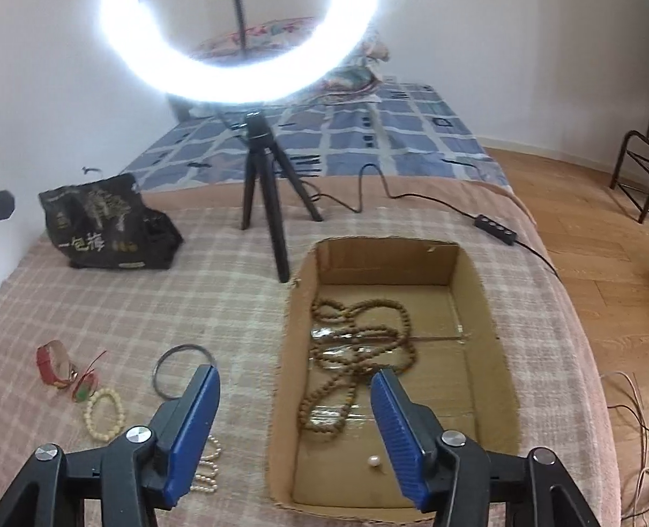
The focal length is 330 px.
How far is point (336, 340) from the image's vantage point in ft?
1.047

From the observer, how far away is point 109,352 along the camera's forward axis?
32.3cm

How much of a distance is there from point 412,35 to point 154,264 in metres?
1.496

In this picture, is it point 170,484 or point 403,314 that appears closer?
point 170,484

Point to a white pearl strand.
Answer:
(209,465)

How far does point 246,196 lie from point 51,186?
55.6cm

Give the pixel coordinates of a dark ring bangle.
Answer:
[182,363]

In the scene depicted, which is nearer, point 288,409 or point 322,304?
point 288,409

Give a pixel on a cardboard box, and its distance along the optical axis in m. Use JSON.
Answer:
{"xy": [493, 321], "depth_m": 0.255}

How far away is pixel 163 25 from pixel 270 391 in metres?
1.314

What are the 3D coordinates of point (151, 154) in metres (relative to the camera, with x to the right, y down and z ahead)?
(-0.525, -0.349, 0.884)

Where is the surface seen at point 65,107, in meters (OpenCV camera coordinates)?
(-0.631, -0.412, 0.565)

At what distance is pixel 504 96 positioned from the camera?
1335 mm

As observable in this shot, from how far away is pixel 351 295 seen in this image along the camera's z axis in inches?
14.35

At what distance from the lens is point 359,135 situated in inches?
31.71

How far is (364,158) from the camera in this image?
0.687 metres

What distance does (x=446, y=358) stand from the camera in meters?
0.297

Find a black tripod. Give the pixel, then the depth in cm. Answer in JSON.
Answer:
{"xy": [262, 181], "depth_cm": 37.3}

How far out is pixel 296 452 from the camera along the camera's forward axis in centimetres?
23.6

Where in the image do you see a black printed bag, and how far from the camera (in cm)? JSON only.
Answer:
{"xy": [107, 230], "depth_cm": 40.6}

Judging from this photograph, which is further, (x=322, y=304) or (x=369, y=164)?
(x=369, y=164)

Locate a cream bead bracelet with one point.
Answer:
[104,414]
